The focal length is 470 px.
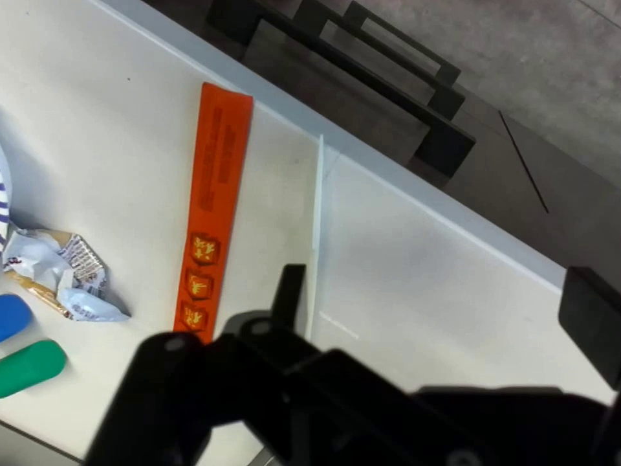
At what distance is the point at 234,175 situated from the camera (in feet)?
0.912

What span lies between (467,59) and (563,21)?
7.80 inches

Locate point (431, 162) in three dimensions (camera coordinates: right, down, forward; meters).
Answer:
(0.098, -0.057, 0.378)

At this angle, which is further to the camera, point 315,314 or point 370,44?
point 370,44

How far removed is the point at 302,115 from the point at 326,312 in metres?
0.122

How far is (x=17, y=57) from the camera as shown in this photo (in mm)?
286

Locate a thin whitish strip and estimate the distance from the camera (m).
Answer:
(317, 239), 0.280 m

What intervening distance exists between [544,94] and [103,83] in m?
0.985

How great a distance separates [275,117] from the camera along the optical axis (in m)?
0.261

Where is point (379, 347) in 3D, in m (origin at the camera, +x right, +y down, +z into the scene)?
(0.044, 0.074, 0.302)

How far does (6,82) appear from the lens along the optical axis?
11.57 inches

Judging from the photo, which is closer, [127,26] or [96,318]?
[127,26]

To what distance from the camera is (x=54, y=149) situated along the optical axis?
305 mm

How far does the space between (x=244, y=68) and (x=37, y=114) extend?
0.131 metres

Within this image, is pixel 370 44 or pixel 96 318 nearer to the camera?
pixel 96 318

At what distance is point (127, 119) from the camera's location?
283mm

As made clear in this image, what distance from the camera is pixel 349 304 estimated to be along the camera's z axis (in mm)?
294

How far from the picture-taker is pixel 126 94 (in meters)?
0.277
